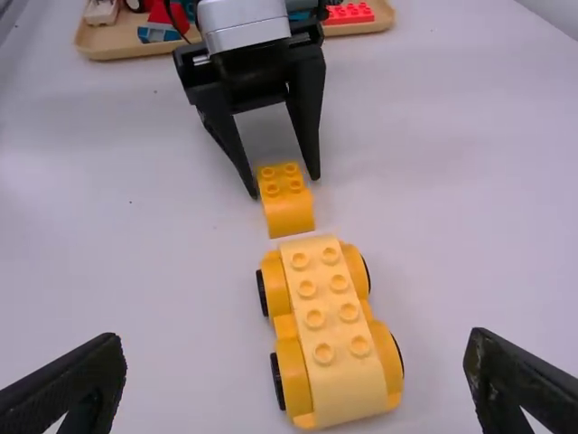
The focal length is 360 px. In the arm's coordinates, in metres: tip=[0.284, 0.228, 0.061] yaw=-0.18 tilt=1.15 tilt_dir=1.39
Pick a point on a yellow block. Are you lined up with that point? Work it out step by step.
Yellow block: at (348, 386)
Where the gripper would land, going straight down: (291, 412)
Error right in the picture ≈ 0.024 m
Error up in the picture ≈ 0.007 m
Picture right, in the arm's axes = (cos(yaw), sin(yaw)) = (cos(-0.18), sin(-0.18)) = (0.984, -0.179)
Picture up, in the arm's axes = (-sin(yaw), cos(yaw)) = (0.179, 0.984)
Move = error right · picture right + error up · picture up = 0.024 · (0.984, -0.179) + 0.007 · (0.179, 0.984) = (0.025, 0.003) m
Goal = tip + move = (0.284, 0.228) + (0.025, 0.003) = (0.309, 0.231) m
Length of the move = √(0.025² + 0.003²) = 0.025 m
Lined up (within 0.02 m)? 0.025 ≥ 0.02, so no
